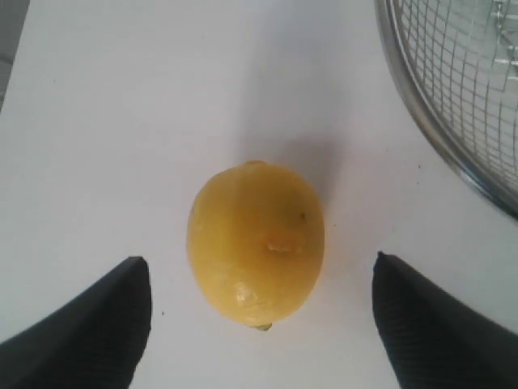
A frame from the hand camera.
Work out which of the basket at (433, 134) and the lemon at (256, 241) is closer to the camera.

the basket

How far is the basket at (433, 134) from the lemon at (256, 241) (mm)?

approximately 71 millimetres

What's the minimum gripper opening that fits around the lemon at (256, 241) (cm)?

approximately 5.9 centimetres

